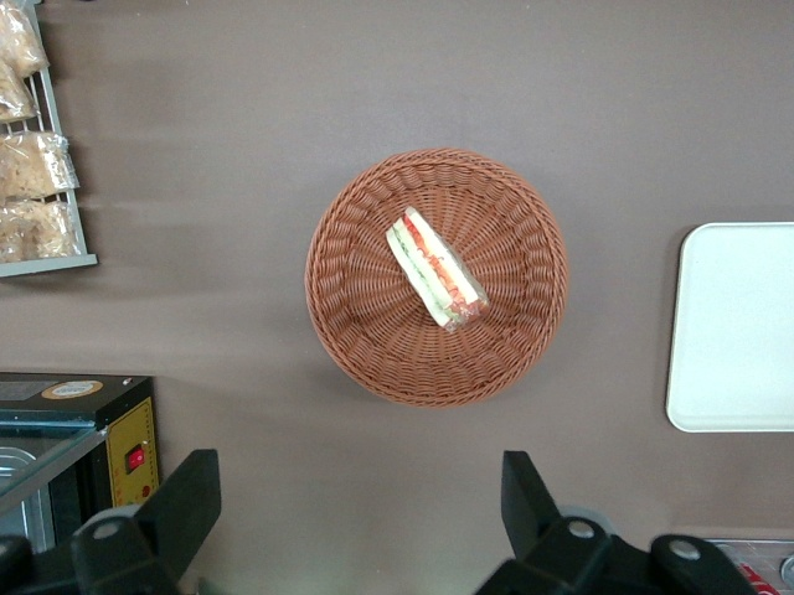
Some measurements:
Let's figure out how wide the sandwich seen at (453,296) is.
about 5.6 centimeters

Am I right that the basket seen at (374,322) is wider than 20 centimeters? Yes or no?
yes

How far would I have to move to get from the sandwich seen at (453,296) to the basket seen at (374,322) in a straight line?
about 15.2 centimeters

